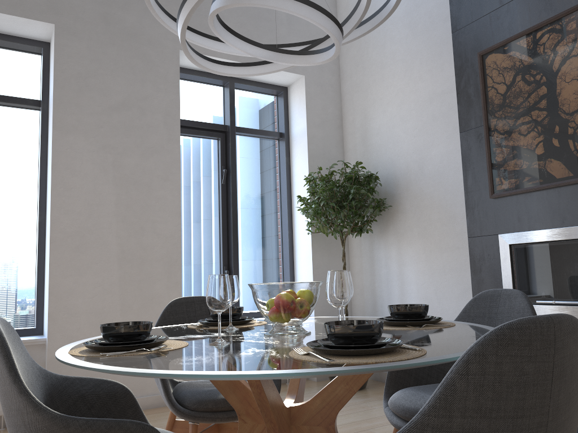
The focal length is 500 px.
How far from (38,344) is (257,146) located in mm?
2728

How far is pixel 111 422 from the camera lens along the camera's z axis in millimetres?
1241

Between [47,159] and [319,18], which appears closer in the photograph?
[319,18]

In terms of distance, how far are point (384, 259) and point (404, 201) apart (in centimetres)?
58

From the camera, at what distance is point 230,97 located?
4.99 meters

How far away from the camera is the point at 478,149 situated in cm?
336

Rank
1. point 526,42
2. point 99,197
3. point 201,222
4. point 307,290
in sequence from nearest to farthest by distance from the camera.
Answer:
point 307,290
point 526,42
point 99,197
point 201,222

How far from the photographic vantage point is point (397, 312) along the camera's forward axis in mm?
1938

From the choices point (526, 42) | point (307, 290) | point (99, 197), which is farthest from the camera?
point (99, 197)

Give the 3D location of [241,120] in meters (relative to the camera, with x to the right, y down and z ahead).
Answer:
(-0.49, -0.99, 5.16)

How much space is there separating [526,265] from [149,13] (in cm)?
357

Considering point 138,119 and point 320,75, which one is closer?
point 138,119

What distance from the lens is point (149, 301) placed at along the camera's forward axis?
13.1ft

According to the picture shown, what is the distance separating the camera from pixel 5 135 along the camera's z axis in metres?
4.04

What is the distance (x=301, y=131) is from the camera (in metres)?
5.08

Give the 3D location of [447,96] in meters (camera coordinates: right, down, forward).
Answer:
(1.27, -0.96, 4.02)

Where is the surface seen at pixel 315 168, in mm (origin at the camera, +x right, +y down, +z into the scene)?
(267, -481, 4990)

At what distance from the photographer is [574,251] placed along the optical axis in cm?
279

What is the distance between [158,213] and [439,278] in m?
2.35

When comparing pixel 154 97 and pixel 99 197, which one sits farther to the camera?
pixel 154 97

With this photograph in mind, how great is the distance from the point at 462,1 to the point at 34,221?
3.68m

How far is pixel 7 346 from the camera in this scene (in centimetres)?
129

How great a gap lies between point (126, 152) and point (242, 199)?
4.45 feet
